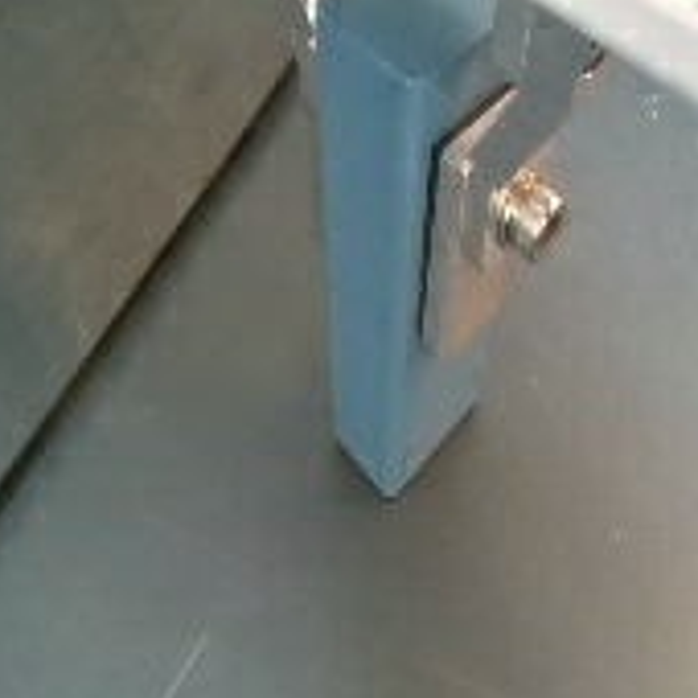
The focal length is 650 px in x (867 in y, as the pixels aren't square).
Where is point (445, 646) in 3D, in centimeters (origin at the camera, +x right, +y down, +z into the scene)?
(2.5, 5.7, 16.0)

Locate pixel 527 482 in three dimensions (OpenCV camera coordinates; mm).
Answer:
(51, 29, 182)

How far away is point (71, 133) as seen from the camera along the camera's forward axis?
21.5cm

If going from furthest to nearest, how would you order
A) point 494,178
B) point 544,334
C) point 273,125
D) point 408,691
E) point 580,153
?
point 273,125 > point 580,153 > point 544,334 > point 408,691 > point 494,178

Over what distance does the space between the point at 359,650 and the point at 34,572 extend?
92mm

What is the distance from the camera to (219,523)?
0.181 meters

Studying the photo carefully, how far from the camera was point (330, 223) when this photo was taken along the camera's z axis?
0.149 meters

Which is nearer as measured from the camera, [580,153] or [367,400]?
[367,400]

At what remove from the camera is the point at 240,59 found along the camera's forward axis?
269 millimetres

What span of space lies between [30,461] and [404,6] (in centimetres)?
15.0

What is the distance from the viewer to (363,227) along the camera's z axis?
14.0cm

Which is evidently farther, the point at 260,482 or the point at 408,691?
the point at 260,482

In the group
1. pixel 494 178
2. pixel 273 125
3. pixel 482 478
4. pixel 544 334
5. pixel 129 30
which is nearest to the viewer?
pixel 494 178

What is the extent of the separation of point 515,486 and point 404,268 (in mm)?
70

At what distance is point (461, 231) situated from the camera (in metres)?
0.127

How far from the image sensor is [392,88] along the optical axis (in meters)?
0.115

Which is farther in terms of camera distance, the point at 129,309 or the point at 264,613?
the point at 129,309

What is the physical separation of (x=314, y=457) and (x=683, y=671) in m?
0.106

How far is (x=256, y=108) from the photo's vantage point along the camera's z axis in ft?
0.890

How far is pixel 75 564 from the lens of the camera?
17.7 centimetres

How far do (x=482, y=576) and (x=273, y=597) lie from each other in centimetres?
5.6

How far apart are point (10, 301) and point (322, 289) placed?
0.098 m

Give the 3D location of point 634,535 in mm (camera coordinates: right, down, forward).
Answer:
(78, 38, 171)
